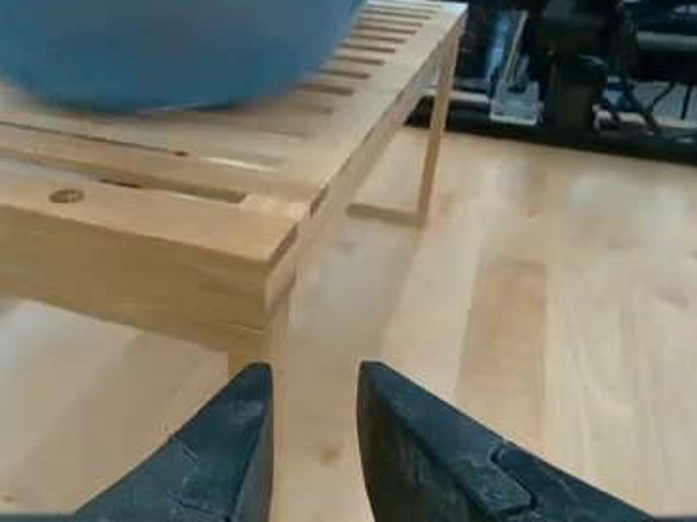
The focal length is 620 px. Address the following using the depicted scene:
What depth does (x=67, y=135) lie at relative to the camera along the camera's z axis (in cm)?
17.6

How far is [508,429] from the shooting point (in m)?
0.324

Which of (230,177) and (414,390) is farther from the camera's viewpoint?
(230,177)

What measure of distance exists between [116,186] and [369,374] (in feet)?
0.282

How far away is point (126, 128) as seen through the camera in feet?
0.610

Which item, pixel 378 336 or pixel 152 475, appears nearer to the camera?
pixel 152 475

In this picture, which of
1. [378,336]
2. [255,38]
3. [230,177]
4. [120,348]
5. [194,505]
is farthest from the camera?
[378,336]

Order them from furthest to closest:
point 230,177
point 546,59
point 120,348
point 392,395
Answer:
point 546,59, point 120,348, point 230,177, point 392,395

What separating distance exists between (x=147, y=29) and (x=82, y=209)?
2.49 inches

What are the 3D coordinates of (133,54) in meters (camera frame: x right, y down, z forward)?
(-0.063, -0.061, 0.176)

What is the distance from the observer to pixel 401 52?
1.018 feet

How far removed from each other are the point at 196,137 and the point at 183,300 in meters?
0.068

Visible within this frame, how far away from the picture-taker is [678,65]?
0.969 metres

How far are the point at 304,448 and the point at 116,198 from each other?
7.50 inches

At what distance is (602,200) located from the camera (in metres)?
0.600

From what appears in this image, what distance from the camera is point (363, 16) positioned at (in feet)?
1.302

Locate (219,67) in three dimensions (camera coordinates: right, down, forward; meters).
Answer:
(-0.040, -0.059, 0.188)

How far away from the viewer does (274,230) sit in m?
0.137

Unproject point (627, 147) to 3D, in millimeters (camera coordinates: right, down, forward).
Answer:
(295, -121, 712)

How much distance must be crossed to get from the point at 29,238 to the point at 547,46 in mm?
676

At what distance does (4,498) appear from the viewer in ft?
0.821

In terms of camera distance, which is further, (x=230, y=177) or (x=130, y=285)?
(x=230, y=177)

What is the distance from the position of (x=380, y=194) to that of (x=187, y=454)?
19.72 inches
